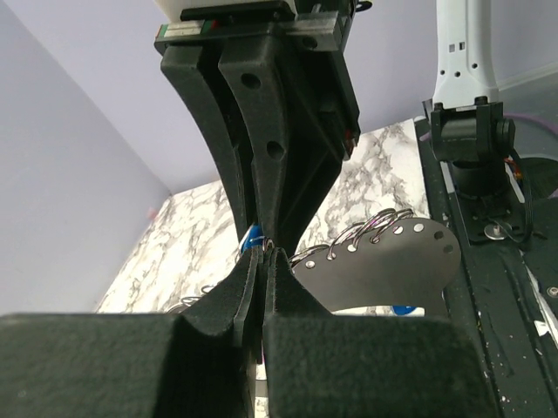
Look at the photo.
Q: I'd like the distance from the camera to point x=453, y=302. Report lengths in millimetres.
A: The camera is 400 millimetres from point x=453, y=302.
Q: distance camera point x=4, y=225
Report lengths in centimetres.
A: 64 centimetres.
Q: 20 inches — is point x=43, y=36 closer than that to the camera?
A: no
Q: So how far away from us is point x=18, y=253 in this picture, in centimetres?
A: Depth: 65 centimetres.
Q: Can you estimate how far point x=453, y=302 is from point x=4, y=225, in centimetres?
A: Just about 77 centimetres.
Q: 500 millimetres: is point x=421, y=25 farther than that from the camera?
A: yes
